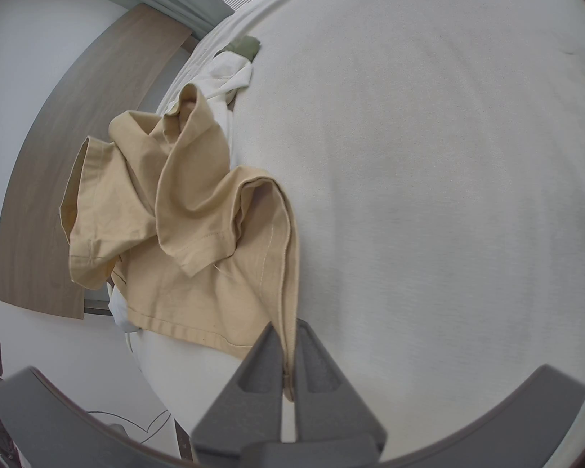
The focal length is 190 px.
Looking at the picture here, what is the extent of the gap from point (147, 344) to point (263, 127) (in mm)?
367

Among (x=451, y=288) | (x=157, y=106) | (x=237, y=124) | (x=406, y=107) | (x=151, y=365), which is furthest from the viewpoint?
(x=157, y=106)

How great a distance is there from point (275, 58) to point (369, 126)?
0.19m

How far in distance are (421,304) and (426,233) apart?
34mm

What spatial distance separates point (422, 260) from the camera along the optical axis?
0.257ft

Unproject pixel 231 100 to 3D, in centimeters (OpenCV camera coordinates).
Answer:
(-8.0, -17.5, 20.3)

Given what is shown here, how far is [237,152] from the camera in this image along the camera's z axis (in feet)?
0.57

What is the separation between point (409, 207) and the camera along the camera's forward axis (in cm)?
8.6

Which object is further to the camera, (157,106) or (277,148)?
(157,106)

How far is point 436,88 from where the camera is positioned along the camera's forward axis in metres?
0.08

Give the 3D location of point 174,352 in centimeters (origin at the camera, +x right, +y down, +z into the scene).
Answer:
(-14.1, 14.6, 18.1)

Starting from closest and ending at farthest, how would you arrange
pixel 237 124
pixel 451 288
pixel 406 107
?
pixel 451 288, pixel 406 107, pixel 237 124

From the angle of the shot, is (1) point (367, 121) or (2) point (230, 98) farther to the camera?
(2) point (230, 98)

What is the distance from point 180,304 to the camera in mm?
155

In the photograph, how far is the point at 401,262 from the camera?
83 millimetres

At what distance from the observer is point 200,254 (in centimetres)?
13.5

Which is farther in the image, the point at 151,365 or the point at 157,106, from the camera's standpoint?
the point at 157,106

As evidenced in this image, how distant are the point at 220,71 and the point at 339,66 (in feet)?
0.56

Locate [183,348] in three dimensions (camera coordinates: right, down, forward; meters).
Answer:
(-0.119, 0.129, 0.170)

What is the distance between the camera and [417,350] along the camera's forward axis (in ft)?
0.23

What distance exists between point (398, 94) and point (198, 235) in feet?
0.59

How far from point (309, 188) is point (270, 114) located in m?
0.10

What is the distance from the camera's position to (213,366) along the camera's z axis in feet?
0.46
